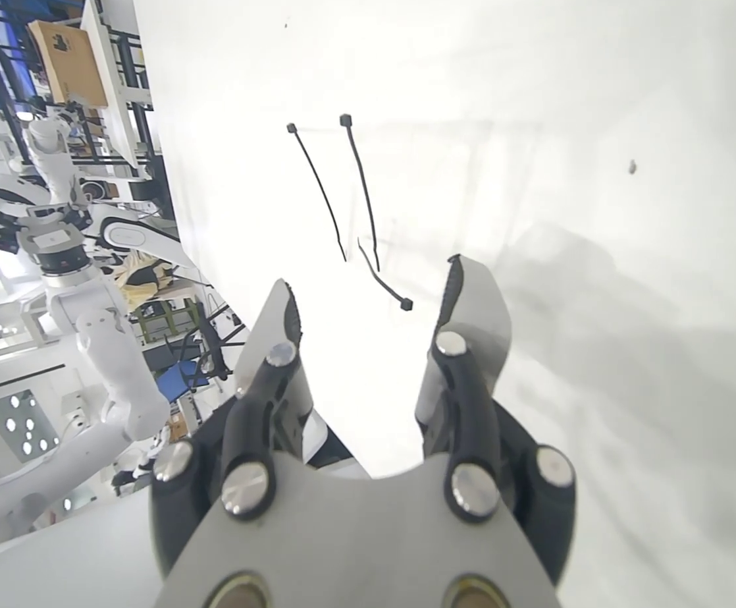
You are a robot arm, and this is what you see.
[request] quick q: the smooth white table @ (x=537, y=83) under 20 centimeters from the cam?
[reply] yes
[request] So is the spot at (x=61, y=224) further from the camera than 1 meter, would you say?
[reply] no
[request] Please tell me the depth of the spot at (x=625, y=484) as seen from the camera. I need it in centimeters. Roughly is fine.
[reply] 13 centimeters
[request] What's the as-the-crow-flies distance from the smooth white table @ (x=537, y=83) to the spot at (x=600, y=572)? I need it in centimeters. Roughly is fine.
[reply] 23 centimeters
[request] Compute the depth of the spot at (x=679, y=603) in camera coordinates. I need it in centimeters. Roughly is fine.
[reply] 13 centimeters
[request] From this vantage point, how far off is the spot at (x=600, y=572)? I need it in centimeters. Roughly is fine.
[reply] 16 centimeters
